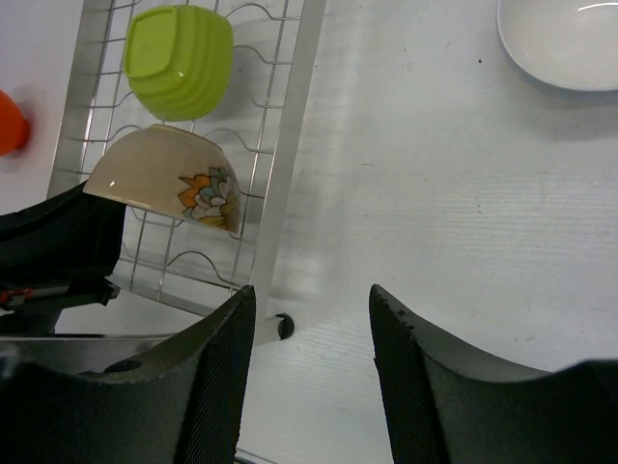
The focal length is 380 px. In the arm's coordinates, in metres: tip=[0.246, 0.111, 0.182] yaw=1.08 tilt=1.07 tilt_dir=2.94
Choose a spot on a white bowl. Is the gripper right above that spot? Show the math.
White bowl: at (563, 41)
Where the gripper would land: (414, 283)
Error right in the image ≈ 0.111 m
Error up in the image ≈ 0.170 m
Image right, in the arm's axes = (cos(yaw), sin(yaw)) = (cos(1.08), sin(1.08)) = (0.471, 0.882)
Image up, in the arm's axes = (-sin(yaw), cos(yaw)) = (-0.882, 0.471)
Move = error right * image right + error up * image up = 0.111 * (0.471, 0.882) + 0.170 * (-0.882, 0.471) = (-0.098, 0.178) m
New position = tip + move = (0.246, 0.111) + (-0.098, 0.178) = (0.148, 0.289) m
Distance to move = sqrt((-0.098)^2 + 0.178^2) = 0.203 m
Lined up (within 0.02 m)? 0.203 >= 0.02, so no
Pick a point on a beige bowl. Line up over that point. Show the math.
Beige bowl: at (164, 169)
Where the gripper would land: (414, 283)
Error right in the image ≈ -0.109 m
Error up in the image ≈ 0.066 m
Image right, in the arm's axes = (cos(yaw), sin(yaw)) = (cos(1.08), sin(1.08)) = (0.471, 0.882)
Image up, in the arm's axes = (-sin(yaw), cos(yaw)) = (-0.882, 0.471)
Move = error right * image right + error up * image up = -0.109 * (0.471, 0.882) + 0.066 * (-0.882, 0.471) = (-0.110, -0.065) m
New position = tip + move = (0.246, 0.111) + (-0.110, -0.065) = (0.136, 0.046) m
Distance to move = sqrt((-0.110)^2 + (-0.065)^2) = 0.128 m
Already lined up (within 0.02 m)? 0.128 >= 0.02, so no
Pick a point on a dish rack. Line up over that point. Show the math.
Dish rack: at (187, 266)
Where the gripper would land: (414, 283)
Error right in the image ≈ -0.238 m
Error up in the image ≈ 0.017 m
Image right, in the arm's axes = (cos(yaw), sin(yaw)) = (cos(1.08), sin(1.08)) = (0.471, 0.882)
Image up, in the arm's axes = (-sin(yaw), cos(yaw)) = (-0.882, 0.471)
Move = error right * image right + error up * image up = -0.238 * (0.471, 0.882) + 0.017 * (-0.882, 0.471) = (-0.127, -0.202) m
New position = tip + move = (0.246, 0.111) + (-0.127, -0.202) = (0.119, -0.091) m
Distance to move = sqrt((-0.127)^2 + (-0.202)^2) = 0.239 m
Already lined up (within 0.02 m)? 0.239 >= 0.02, so no
